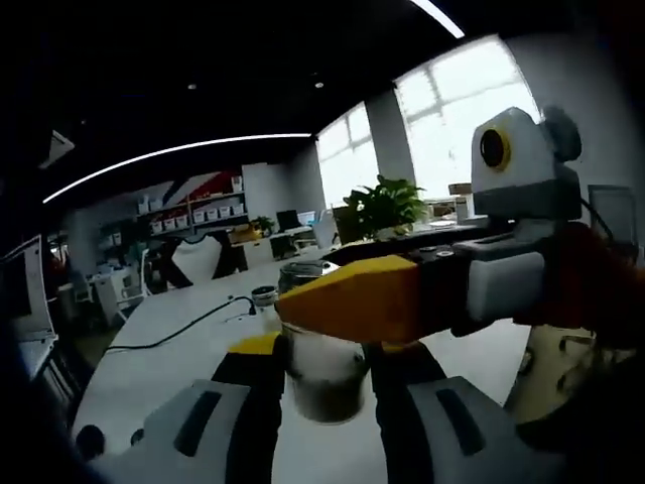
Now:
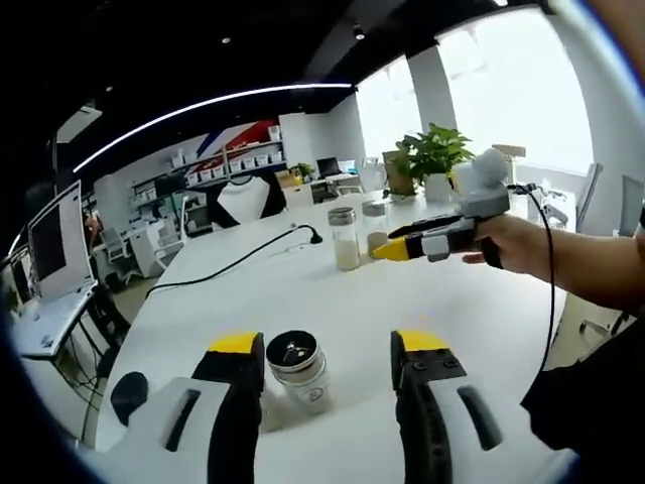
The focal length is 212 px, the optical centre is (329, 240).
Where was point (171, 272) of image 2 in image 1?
[125, 334]
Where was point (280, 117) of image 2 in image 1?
[243, 167]
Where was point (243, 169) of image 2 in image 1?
[206, 221]
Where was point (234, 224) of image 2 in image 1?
[187, 284]
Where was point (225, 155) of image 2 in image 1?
[189, 205]
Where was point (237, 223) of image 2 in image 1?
[190, 283]
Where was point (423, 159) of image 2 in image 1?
[371, 214]
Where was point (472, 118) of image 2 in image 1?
[427, 163]
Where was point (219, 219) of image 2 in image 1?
[173, 278]
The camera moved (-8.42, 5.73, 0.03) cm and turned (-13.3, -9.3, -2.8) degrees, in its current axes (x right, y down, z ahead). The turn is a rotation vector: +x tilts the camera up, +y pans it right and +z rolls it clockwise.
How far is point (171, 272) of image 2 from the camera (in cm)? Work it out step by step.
In image 1: (125, 334)
Lens distortion: too large to triangulate
Depth by eye ≈ 57.4 cm
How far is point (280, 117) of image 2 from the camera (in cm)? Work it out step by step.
In image 1: (243, 167)
Lens distortion: too large to triangulate
Depth by eye ≈ 460.7 cm
